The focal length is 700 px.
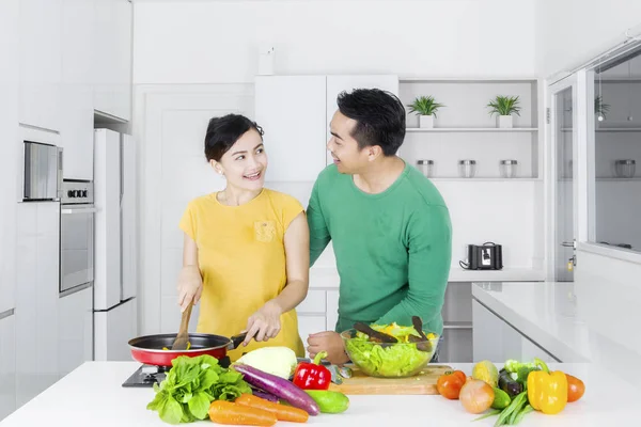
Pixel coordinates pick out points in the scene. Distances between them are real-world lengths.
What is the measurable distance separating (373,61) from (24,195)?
2.65 m

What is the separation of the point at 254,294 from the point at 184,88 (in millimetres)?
3141

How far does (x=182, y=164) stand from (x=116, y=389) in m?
3.49

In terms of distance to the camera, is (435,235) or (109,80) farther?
(109,80)

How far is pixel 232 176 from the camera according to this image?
2.25m

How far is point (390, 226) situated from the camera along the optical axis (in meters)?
2.27

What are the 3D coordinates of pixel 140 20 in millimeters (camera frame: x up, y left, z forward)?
(1388, 1295, 5035)

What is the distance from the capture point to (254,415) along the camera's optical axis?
1453mm

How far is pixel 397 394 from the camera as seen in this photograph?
5.66ft

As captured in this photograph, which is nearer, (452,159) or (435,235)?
(435,235)

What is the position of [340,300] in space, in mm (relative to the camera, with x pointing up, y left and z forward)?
(-307, -70, 2471)

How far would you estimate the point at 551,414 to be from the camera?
1.54 meters

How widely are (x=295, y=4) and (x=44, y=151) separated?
2.25 metres

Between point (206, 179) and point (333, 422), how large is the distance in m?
3.77

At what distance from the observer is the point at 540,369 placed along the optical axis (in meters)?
1.59

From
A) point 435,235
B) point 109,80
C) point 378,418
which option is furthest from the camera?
point 109,80

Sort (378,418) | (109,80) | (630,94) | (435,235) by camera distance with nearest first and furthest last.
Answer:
1. (378,418)
2. (435,235)
3. (630,94)
4. (109,80)

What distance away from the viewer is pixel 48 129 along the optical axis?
11.8ft

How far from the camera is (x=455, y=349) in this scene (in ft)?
16.5

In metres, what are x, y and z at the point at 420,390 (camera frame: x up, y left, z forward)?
(-0.44, -0.25, 1.72)

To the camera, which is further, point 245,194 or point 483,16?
point 483,16

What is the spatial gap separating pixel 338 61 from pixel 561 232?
194 centimetres

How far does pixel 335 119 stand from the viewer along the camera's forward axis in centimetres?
229
